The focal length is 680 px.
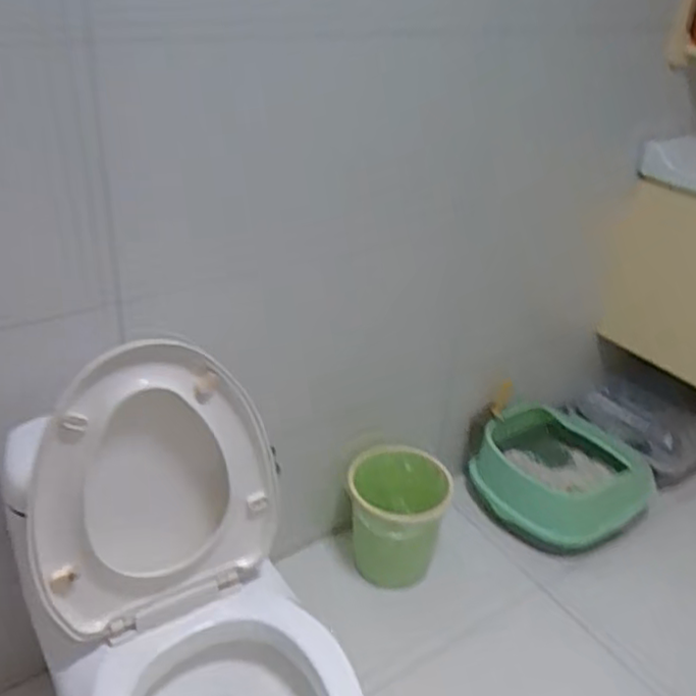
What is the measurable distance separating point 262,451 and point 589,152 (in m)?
1.073

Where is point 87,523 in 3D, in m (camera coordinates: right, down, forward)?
(-0.356, 0.239, 0.934)

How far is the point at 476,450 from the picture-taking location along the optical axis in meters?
1.778

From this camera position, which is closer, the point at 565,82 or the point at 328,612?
the point at 565,82

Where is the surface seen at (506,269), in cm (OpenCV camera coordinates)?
(42.4, -21.0, 182.5)

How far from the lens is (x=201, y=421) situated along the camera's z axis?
97.5cm

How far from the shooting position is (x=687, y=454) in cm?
173.7

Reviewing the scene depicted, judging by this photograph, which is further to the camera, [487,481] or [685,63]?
[487,481]

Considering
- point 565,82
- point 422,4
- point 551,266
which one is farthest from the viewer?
point 551,266

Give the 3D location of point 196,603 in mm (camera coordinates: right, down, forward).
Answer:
(-238, 398, 1079)

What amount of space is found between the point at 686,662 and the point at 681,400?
63.5 cm

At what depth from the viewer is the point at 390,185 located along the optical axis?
4.766ft

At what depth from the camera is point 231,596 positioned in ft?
3.638

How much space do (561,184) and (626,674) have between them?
3.514 ft

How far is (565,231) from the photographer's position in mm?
1759

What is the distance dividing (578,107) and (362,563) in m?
1.100

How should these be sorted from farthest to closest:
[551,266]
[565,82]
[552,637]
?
[551,266]
[552,637]
[565,82]

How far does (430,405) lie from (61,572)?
0.963 metres

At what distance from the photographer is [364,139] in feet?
4.212

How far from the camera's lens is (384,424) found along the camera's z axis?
1643mm

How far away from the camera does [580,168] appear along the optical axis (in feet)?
5.338

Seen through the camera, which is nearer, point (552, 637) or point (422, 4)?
point (422, 4)

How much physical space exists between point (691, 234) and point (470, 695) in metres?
1.107
